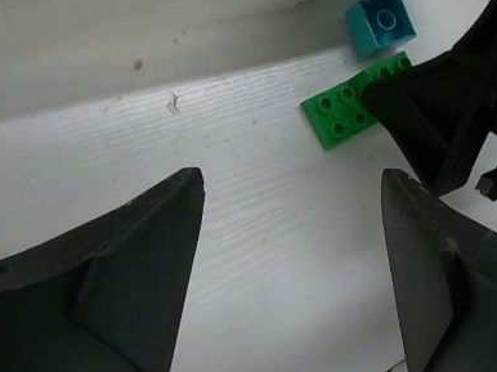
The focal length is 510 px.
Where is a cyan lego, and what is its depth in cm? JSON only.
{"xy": [380, 21], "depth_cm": 31.6}
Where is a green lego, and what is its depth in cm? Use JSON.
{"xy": [336, 113], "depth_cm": 29.4}
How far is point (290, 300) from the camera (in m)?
0.269
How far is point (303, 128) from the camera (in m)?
0.294
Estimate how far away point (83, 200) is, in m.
0.241
